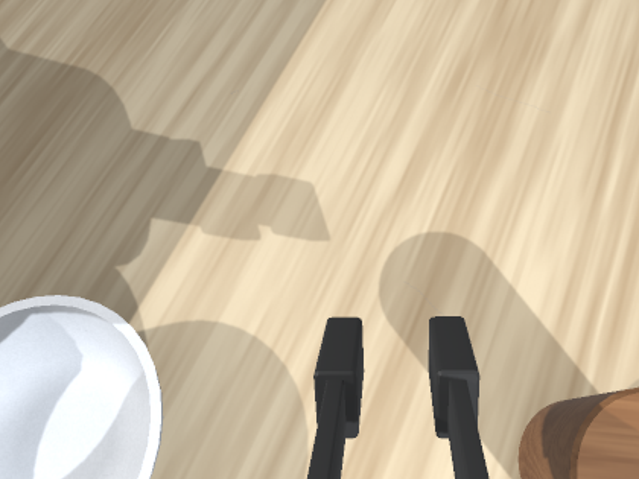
[request] In this picture, how far from the camera is the bowl at (25, 441), in centimeters?
[reply] Approximately 17.4 cm.
[request] Give me the depth of point (195, 415). Use centimeters.
[reply] Approximately 17.1 cm.
[request] Looking at this photo, what's the depth of point (69, 447), in centimeters?
[reply] Approximately 17.1 cm.
[request] Does point (247, 432) lie beyond 10 cm of the camera? Answer yes or no.
[reply] Yes.
